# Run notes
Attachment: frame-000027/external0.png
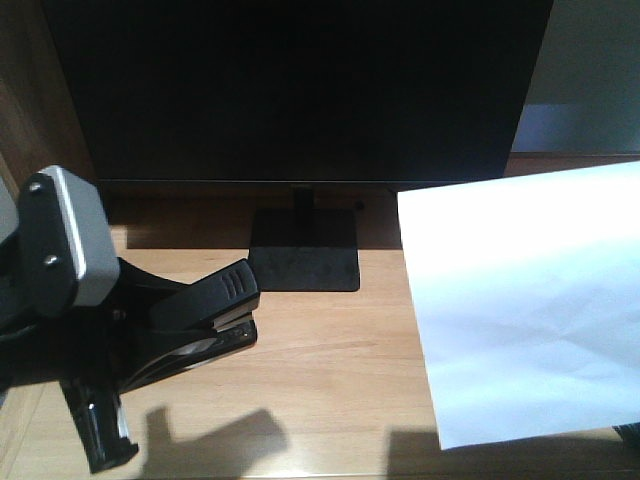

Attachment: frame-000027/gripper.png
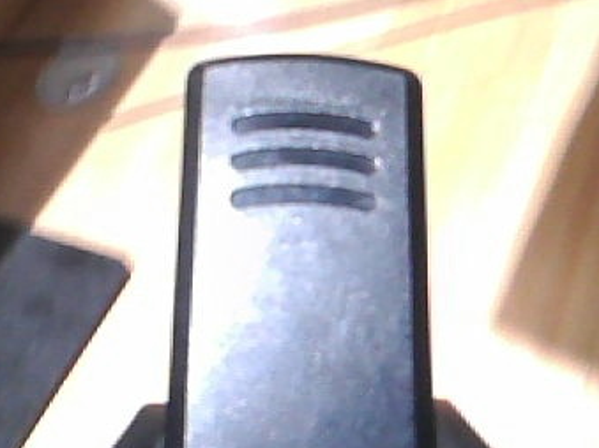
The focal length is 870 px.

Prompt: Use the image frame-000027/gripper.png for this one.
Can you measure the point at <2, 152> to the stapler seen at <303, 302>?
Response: About 56.5 centimetres.

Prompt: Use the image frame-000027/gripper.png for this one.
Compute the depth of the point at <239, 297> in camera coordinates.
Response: About 9.7 centimetres.

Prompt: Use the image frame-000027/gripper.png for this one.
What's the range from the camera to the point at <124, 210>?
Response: About 55.2 centimetres.

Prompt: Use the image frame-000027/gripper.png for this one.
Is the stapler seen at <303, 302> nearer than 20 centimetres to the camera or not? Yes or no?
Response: Yes.

